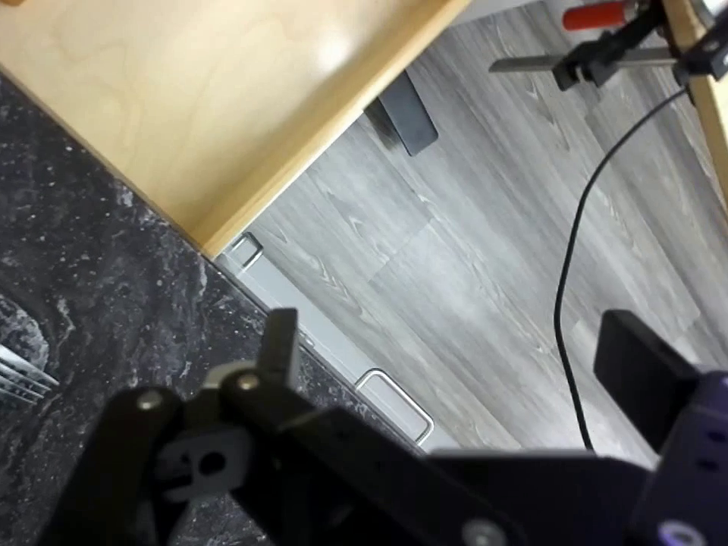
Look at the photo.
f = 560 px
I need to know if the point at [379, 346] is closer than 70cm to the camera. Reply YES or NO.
NO

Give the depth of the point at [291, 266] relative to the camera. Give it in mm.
About 1294mm.

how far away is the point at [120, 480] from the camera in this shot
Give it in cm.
About 8.5cm.

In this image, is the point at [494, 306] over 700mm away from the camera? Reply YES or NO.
YES

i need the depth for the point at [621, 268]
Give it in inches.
About 65.7in from the camera.

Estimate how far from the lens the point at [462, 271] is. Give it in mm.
The camera is 1458mm from the point at [462, 271].

